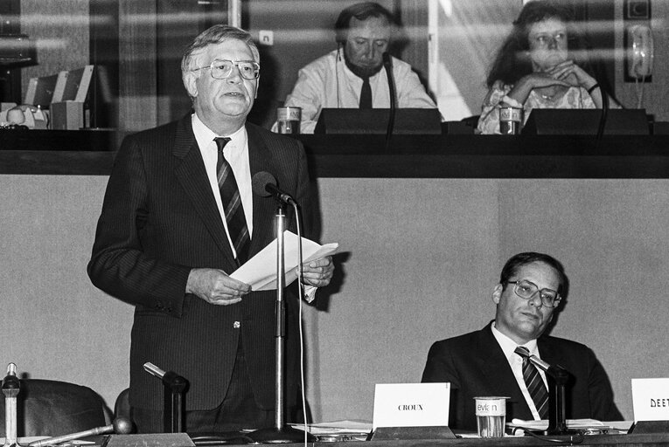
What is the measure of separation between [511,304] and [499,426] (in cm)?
220

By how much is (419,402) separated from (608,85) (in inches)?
234

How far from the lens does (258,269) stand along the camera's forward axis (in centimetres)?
447

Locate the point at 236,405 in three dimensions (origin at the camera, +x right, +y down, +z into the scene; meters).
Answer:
(-0.20, 0.38, 4.78)

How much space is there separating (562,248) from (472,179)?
381 mm

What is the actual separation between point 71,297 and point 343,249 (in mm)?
932

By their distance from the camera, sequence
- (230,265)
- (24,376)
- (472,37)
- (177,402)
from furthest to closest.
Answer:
(472,37), (24,376), (230,265), (177,402)

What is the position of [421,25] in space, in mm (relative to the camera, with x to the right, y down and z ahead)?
(445, -1018, 11797)

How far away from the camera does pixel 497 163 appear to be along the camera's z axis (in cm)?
768

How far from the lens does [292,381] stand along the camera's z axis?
489cm

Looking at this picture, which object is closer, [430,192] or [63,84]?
[430,192]

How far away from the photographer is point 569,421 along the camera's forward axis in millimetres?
4945

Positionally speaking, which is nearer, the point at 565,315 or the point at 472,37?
the point at 565,315

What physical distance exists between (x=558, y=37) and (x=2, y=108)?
233 centimetres

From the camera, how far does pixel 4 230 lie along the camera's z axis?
23.5 feet

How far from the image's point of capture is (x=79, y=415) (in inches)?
205

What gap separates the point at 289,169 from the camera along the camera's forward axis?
5.20 metres

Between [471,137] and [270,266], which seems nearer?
[270,266]

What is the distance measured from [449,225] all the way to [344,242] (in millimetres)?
371

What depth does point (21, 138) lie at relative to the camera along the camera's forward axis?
7.18m

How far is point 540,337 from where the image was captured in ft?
21.8

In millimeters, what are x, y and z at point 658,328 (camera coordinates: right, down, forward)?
(1081, 351, 7652)

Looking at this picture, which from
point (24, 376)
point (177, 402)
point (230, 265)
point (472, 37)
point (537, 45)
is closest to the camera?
point (177, 402)
